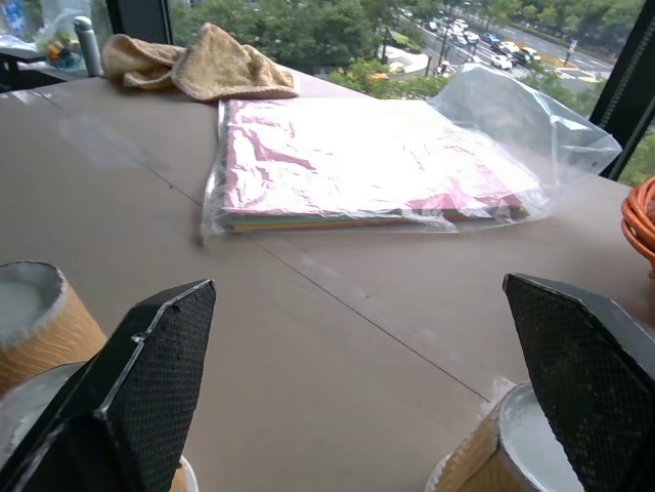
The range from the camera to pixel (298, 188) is 36.5 centimeters.
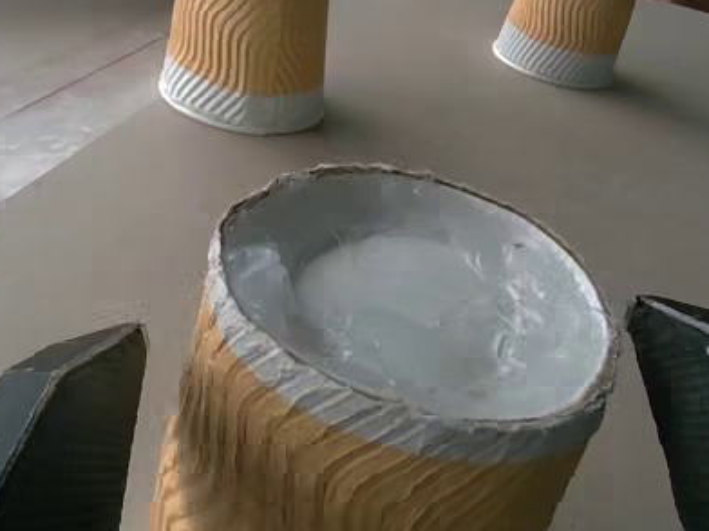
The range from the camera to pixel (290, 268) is 9.4 centimeters.
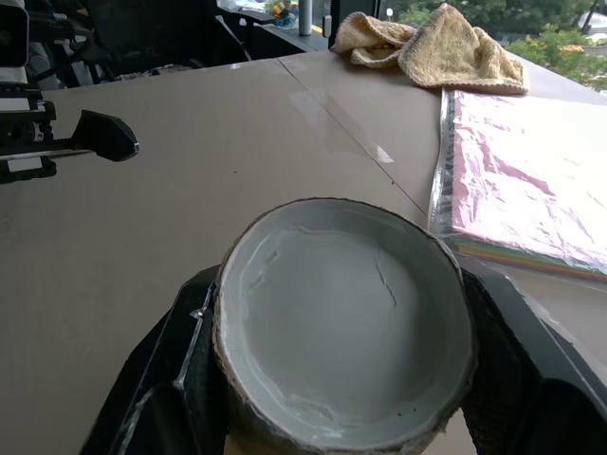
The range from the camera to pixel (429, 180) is 36.0 centimeters.
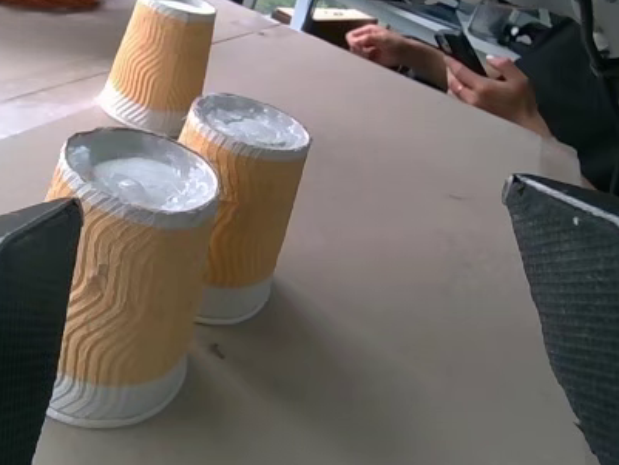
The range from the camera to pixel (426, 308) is 33.7 centimeters.
